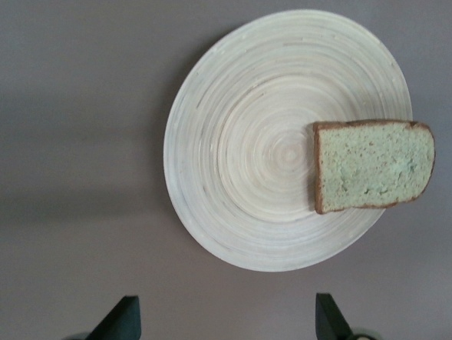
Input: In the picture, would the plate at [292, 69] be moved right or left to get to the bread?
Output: Right
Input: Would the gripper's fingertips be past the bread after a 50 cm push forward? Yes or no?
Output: Yes
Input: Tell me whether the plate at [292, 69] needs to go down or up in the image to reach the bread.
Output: Down
